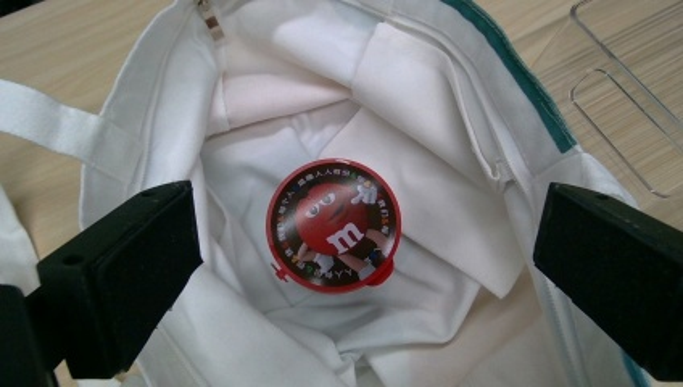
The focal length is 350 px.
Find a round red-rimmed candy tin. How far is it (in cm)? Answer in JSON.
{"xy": [332, 228], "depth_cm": 16.1}
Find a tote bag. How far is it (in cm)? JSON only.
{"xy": [266, 86], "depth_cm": 24.7}
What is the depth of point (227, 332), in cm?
16.7
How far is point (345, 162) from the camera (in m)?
0.172
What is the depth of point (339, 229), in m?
0.161
